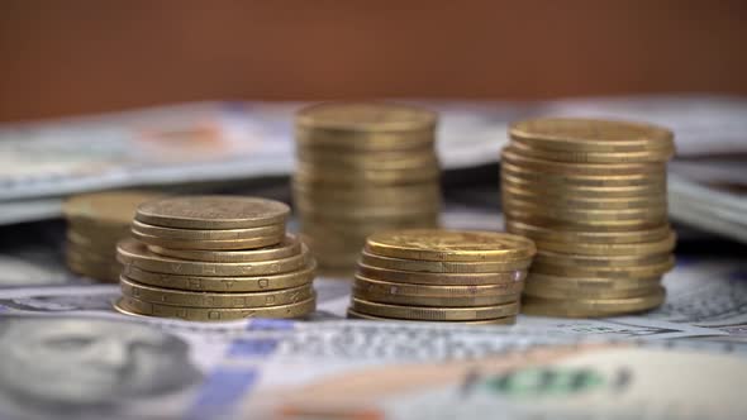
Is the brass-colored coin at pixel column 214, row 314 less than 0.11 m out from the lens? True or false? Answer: False
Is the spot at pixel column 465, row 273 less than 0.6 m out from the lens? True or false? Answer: True
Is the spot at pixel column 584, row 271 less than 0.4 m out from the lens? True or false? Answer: True
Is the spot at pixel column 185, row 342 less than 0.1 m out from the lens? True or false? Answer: False
